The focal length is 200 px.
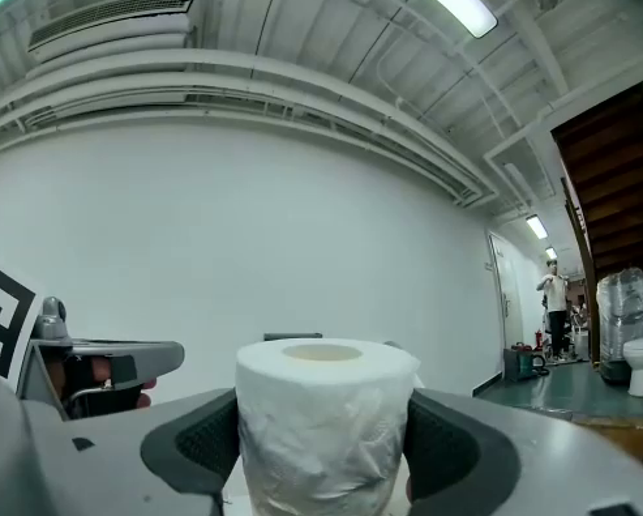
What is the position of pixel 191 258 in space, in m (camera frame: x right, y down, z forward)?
(-0.692, -0.018, 0.943)

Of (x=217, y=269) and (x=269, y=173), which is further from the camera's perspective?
(x=269, y=173)

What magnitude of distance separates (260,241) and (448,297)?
1.688 meters

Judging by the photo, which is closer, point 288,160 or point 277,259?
point 277,259

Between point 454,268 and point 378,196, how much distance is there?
1085mm

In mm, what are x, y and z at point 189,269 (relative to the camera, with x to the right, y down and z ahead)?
(-689, 43, 922)

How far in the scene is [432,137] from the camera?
4.699ft

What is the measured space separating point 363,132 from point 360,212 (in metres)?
0.765

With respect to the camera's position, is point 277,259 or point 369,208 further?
point 369,208

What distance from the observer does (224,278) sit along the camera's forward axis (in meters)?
0.978

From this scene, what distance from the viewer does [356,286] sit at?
1273 millimetres

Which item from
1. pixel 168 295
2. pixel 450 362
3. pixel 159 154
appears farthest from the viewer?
pixel 450 362

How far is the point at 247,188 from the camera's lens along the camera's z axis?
1.204 metres

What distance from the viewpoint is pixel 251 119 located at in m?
1.280

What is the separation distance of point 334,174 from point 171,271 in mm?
1301

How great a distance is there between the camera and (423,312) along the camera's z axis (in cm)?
144.4

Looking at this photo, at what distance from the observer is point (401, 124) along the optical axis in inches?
62.66

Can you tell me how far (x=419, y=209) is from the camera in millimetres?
1853

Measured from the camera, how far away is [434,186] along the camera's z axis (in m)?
2.166

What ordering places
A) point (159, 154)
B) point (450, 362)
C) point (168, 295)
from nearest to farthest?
1. point (168, 295)
2. point (159, 154)
3. point (450, 362)

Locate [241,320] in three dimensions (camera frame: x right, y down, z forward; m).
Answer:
(-0.414, 0.315, 0.939)

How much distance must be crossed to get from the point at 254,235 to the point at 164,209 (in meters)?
0.556

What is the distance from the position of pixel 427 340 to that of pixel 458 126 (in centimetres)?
208.9
